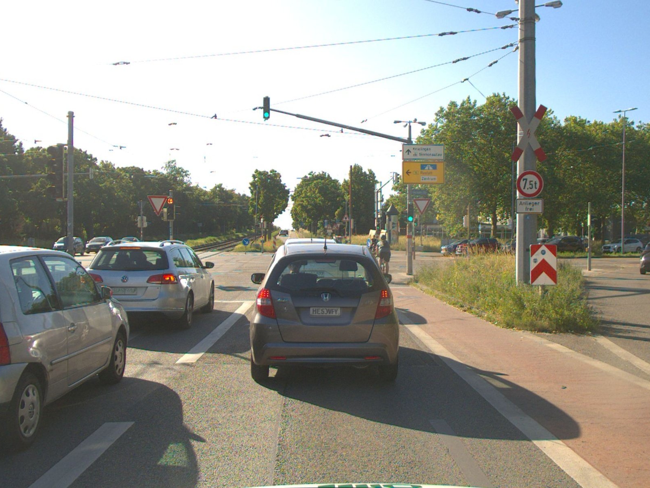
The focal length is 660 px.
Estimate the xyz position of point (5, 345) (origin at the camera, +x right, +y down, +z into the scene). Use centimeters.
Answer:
(-223, 67, 462)

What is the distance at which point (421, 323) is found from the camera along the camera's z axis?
12822 millimetres

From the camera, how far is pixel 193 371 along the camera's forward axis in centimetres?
783

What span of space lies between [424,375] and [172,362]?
3.21m

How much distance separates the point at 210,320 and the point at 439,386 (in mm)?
6823

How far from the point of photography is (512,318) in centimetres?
1254

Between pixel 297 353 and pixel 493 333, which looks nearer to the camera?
pixel 297 353

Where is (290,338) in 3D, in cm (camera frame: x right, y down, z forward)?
(-36, 94, 685)

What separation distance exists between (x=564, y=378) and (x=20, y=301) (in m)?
5.87

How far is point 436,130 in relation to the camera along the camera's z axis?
77233 millimetres

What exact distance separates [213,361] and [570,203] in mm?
76142

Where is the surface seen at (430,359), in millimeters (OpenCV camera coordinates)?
(1417, 1484, 8822)

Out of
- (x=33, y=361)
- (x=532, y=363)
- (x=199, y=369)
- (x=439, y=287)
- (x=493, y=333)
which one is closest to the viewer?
(x=33, y=361)

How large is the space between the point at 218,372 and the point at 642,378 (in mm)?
5020

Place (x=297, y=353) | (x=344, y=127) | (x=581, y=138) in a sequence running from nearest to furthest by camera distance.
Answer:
(x=297, y=353)
(x=344, y=127)
(x=581, y=138)

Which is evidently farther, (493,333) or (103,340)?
(493,333)

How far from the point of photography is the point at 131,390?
6.93 metres

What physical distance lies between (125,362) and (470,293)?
975 cm

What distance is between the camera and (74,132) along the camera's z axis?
1418 centimetres

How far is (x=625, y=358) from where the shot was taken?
900cm

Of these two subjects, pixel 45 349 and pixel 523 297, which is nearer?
pixel 45 349

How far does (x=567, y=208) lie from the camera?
7935 centimetres

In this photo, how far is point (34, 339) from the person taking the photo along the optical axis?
4942 millimetres
